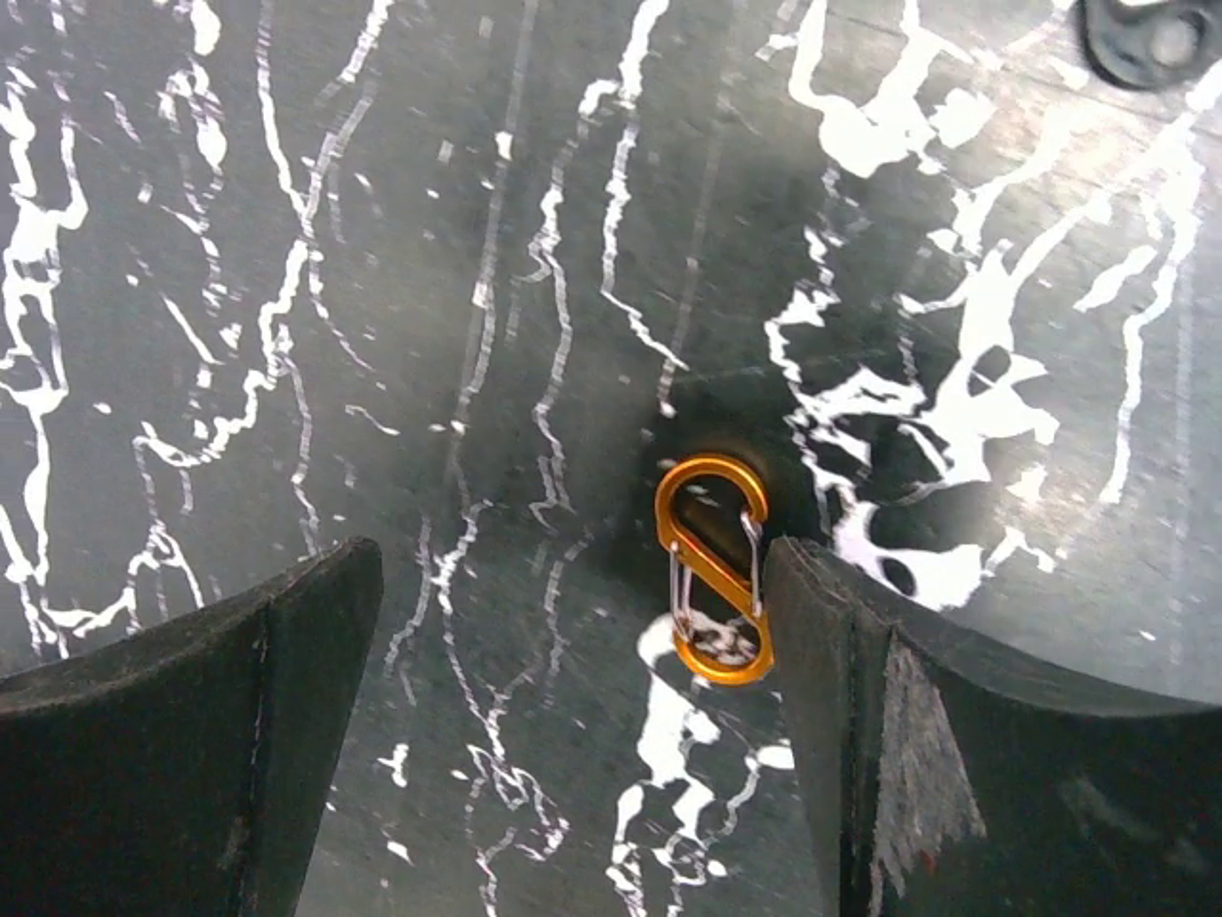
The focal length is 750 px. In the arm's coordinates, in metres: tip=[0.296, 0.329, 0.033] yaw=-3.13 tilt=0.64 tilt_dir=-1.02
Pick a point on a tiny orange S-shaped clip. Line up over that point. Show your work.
Tiny orange S-shaped clip: at (694, 554)
Going straight down, the gripper lands at: (598, 520)
Error right in the image ≈ 0.022 m
Error up in the image ≈ -0.004 m
Image right, in the arm's axes = (cos(yaw), sin(yaw)) = (cos(-3.13), sin(-3.13)) = (-1.000, -0.012)
Image up, in the arm's axes = (-sin(yaw), cos(yaw)) = (0.012, -1.000)
Move = error right × image right + error up × image up = 0.022 × (-1.000, -0.012) + (-0.004) × (0.012, -1.000) = (-0.022, 0.004) m
Target = tip + move = (0.296, 0.329) + (-0.022, 0.004) = (0.274, 0.333) m
Length of the move = √((-0.022)² + 0.004²) = 0.022 m
Lined up before the move (within 0.02 m)? 0.022 ≥ 0.02, so no
